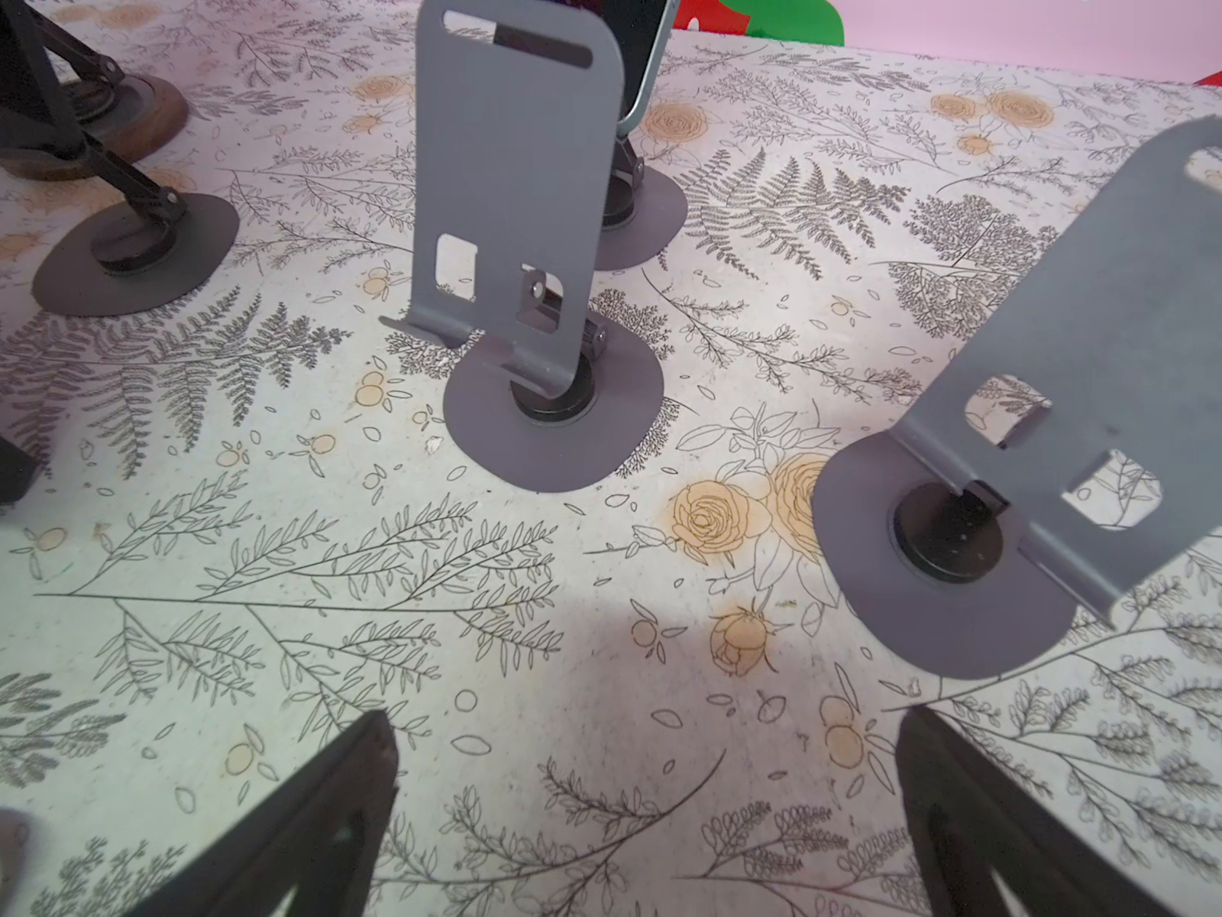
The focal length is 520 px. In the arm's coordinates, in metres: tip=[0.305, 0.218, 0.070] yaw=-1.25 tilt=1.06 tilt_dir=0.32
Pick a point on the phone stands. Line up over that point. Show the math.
Phone stands: at (516, 182)
Where the gripper would land: (641, 765)
Error right in the image ≈ -0.032 m
Error up in the image ≈ 0.117 m
Image right, in the arm's axes = (cos(yaw), sin(yaw)) = (cos(-1.25), sin(-1.25)) = (0.315, -0.949)
Image up, in the arm's axes = (-sin(yaw), cos(yaw)) = (0.949, 0.315)
Move = error right × image right + error up × image up = -0.032 × (0.315, -0.949) + 0.117 × (0.949, 0.315) = (0.101, 0.067) m
Target = tip + move = (0.305, 0.218) + (0.101, 0.067) = (0.406, 0.285) m
Distance to move = √(0.101² + 0.067²) = 0.121 m
Already lined up (within 0.02 m)? 0.121 ≥ 0.02, so no
